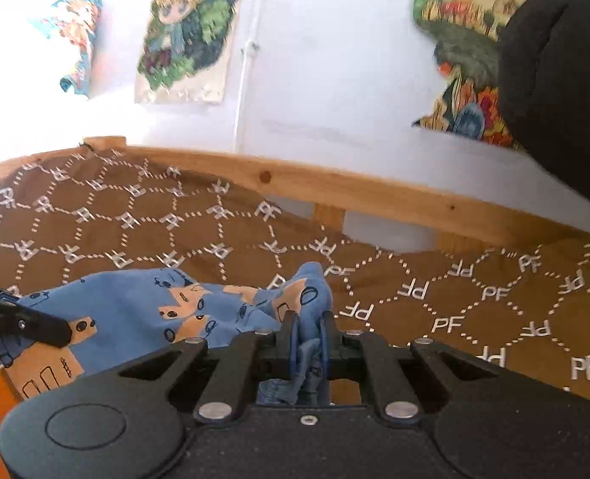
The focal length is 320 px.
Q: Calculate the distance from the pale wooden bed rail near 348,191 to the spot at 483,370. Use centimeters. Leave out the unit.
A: 40.6
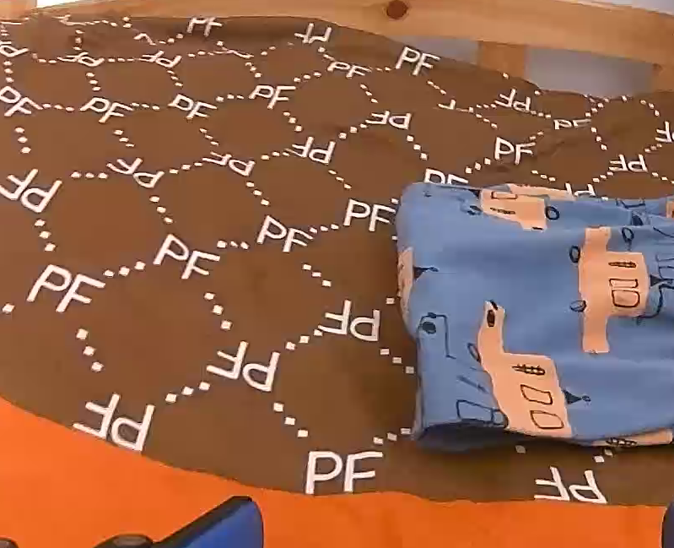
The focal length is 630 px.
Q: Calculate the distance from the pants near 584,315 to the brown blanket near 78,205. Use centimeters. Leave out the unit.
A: 27.9
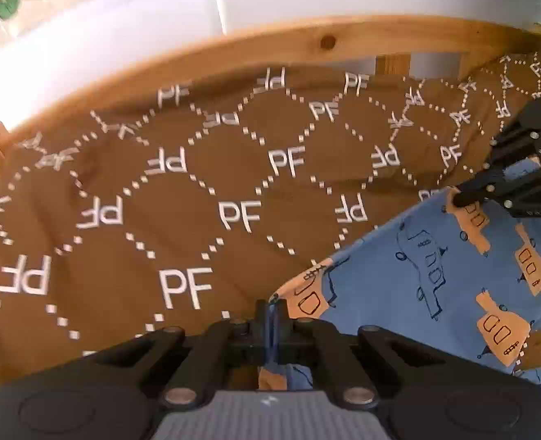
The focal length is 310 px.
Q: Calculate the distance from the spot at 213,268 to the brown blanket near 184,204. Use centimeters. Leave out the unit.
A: 5.3
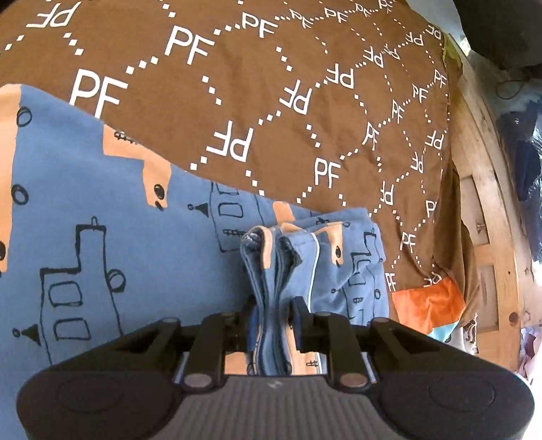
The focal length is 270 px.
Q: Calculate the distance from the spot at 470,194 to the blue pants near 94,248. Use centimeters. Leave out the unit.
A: 61.3
